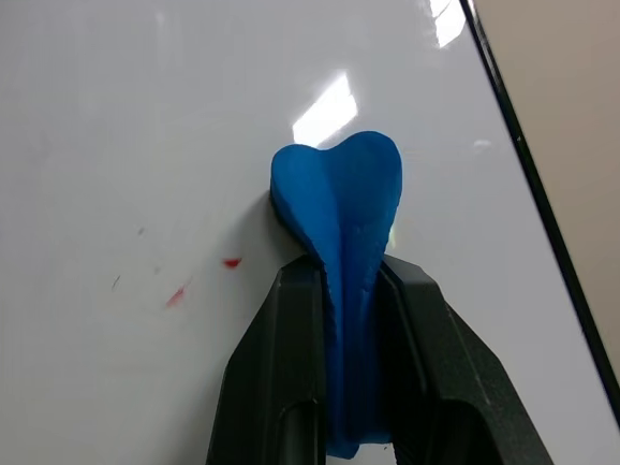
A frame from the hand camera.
Query: Can you tell how far the blue eraser at pixel x=339, y=207 is from the camera? Report lengths in metres. It may not be in the frame, in which case answer 'not visible'.
Result: 0.099 m
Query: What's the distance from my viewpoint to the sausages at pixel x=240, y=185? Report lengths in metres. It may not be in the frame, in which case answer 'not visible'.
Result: not visible
Query: Give the depth of the spot at x=187, y=277 relative to the camera. Report lengths in metres.
Result: 0.099 m
